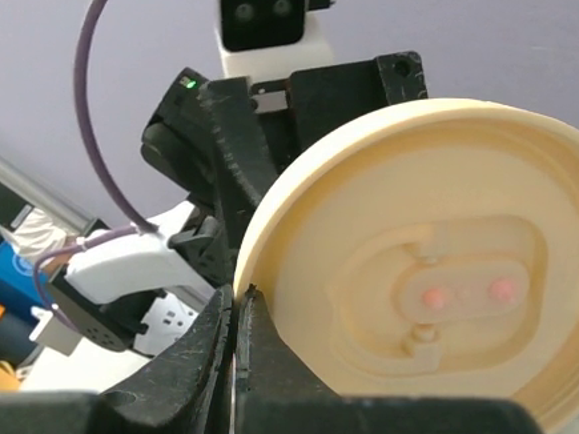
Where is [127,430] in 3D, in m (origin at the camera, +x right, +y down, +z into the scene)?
(-0.013, 0.017, 0.041)

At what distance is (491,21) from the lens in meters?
0.628

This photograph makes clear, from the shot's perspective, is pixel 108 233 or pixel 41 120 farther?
pixel 41 120

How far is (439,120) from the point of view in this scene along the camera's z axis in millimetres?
128

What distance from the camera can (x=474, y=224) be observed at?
5.95 inches

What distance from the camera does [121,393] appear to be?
0.074 meters

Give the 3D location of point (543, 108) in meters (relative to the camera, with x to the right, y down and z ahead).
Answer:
(0.317, -0.135, 0.676)

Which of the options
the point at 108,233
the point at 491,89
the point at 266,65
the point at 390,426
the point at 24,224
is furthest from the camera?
the point at 24,224

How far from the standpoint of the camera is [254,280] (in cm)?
14.8

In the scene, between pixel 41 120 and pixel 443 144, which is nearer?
pixel 443 144

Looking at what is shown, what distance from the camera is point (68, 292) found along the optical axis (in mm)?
500

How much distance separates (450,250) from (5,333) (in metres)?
2.952

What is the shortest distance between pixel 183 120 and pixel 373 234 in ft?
0.613

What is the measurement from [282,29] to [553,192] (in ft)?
0.501

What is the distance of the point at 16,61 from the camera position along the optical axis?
0.730 m

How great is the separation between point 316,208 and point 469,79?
591 mm

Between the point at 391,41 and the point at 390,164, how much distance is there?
0.559 meters

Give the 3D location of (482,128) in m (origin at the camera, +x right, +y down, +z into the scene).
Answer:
(0.049, -0.023, 0.138)

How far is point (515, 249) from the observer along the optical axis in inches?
6.15

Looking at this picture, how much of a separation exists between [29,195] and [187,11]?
41.5 centimetres

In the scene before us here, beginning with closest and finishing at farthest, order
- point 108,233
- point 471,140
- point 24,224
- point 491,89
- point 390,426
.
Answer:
point 390,426, point 471,140, point 108,233, point 491,89, point 24,224

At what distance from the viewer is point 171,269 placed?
0.421 metres

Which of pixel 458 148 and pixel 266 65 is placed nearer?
pixel 458 148
